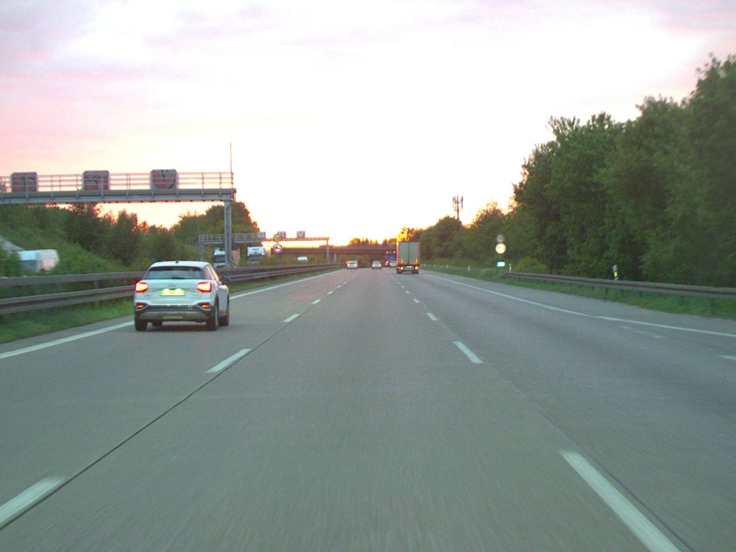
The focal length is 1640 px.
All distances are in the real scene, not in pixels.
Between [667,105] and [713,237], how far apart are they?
11.5 m

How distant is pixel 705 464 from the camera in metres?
12.5

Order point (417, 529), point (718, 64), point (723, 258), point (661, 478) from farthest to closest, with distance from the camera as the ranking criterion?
point (723, 258) > point (718, 64) > point (661, 478) > point (417, 529)

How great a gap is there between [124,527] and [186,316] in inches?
911

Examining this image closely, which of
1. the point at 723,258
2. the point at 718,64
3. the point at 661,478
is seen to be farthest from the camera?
the point at 723,258

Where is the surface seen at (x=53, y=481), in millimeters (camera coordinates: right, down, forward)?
(-2183, 1419, 11434)

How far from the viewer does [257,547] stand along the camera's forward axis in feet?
28.9

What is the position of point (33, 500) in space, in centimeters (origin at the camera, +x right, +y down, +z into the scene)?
(-213, 142, 1052)

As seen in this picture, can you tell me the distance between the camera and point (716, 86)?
59.1 metres

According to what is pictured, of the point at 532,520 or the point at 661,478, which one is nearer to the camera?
the point at 532,520

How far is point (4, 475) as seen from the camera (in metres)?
11.8

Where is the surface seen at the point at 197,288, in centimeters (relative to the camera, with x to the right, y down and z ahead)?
(-339, 25, 3268)

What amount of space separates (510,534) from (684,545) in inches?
37.5

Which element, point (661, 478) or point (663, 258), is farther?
point (663, 258)

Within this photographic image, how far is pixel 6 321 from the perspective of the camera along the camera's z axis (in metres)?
34.2

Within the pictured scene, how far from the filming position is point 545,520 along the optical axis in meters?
9.71

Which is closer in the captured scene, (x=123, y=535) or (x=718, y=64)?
(x=123, y=535)

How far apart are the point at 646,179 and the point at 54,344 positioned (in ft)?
170

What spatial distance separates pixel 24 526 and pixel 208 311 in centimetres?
2326

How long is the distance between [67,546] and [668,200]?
72.0 metres

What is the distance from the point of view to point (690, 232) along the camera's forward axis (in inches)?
2785

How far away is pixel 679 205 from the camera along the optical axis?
79.4 m

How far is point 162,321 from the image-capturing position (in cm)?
3264
